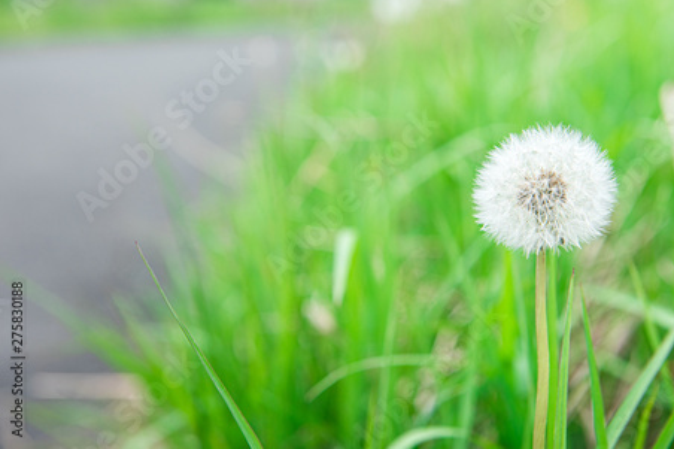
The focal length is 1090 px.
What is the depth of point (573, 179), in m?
0.350
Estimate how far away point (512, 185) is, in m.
0.351
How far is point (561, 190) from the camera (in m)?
0.348
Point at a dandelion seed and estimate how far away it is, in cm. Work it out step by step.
Position in the image: (545, 190)
Endpoints: (476, 205), (613, 176)
Span in pixels = √((613 - 476)² + (205 - 176)²) = 140 px
True span ≈ 4.5 cm
Depth = focal length · true span / span in pixels = 1090 · 4.5 / 140 = 35.0 cm
